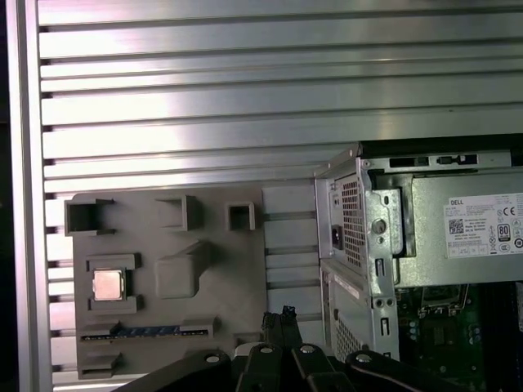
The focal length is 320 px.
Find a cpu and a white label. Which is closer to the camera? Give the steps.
Cpu: at (109, 284), depth ≈ 35.5 cm
White label: at (457, 237), depth ≈ 22.4 cm
Depths: 22.4 < 35.5
Closer to the camera: white label
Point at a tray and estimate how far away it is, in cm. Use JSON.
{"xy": [237, 278], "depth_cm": 37.2}
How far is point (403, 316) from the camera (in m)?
0.36
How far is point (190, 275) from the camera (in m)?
0.23
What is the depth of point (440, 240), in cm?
22.4
